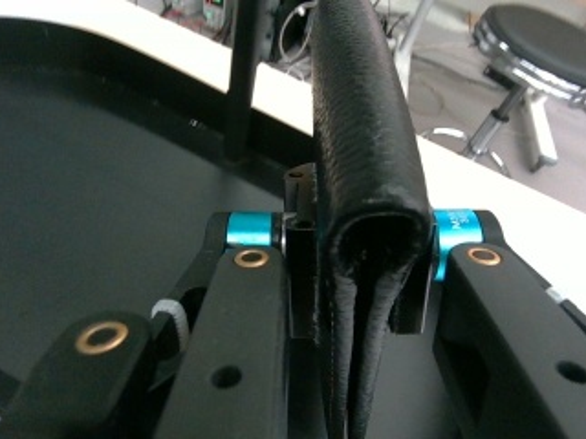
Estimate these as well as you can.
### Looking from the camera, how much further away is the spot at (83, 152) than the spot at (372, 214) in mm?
around 132 millimeters

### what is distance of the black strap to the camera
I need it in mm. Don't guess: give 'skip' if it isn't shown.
around 70 millimeters

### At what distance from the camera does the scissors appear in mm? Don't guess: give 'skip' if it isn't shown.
skip

